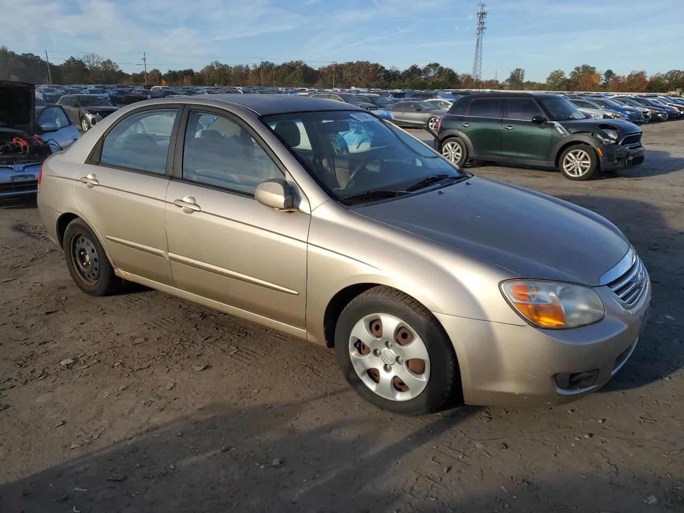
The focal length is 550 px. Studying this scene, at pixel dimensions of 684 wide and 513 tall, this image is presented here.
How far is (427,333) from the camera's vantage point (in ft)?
9.18

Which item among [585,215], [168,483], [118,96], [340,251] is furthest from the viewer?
[118,96]

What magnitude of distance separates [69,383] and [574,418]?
305 centimetres

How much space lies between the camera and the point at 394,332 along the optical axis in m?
2.94

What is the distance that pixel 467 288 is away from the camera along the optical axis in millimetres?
2723

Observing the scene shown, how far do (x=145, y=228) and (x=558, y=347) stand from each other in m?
2.89

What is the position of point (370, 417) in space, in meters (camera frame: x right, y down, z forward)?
(0.16, 0.90, 3.08)

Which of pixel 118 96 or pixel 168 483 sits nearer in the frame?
pixel 168 483

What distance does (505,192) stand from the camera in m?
3.94

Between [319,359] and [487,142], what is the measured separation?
991 centimetres

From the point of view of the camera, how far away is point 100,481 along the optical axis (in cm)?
258

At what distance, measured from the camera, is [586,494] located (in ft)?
8.11

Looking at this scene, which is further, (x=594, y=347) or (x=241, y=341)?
(x=241, y=341)

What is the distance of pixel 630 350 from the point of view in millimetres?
3021

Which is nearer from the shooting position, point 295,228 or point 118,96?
point 295,228

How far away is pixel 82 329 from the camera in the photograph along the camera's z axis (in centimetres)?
421

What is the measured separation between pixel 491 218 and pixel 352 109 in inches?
65.3

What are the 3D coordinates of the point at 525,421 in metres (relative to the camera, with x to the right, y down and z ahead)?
(1.02, 0.92, 3.05)

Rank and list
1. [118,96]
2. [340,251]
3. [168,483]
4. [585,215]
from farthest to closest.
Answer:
1. [118,96]
2. [585,215]
3. [340,251]
4. [168,483]

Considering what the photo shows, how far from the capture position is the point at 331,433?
2.93 m

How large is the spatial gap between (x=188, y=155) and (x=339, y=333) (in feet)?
5.63

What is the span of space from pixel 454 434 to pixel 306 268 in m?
1.22

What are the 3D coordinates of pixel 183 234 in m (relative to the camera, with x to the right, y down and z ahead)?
(-1.09, -0.15, 3.76)
